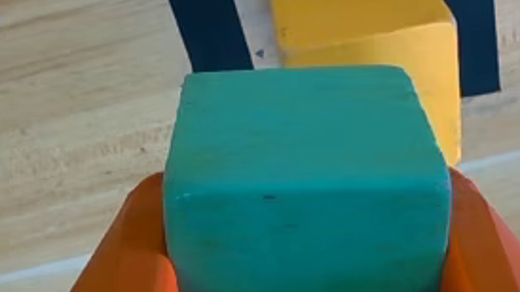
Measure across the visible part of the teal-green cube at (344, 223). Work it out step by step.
Actual size ≈ 4.0 cm
Opposite edges: (168, 234), (448, 218)
Size in pixels = √((448 − 168)² + (234 − 218)²) = 280 px
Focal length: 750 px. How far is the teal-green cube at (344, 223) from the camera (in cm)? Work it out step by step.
Distance from the camera = focal length × actual size ÷ size in pixels = 750 × 4.0 ÷ 280 = 10.7 cm
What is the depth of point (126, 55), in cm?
24.7
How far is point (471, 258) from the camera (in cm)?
10.9
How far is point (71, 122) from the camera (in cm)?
26.0
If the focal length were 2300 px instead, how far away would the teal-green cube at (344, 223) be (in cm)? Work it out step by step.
Distance from the camera = focal length × actual size ÷ size in pixels = 2300 × 4.0 ÷ 280 = 32.9 cm
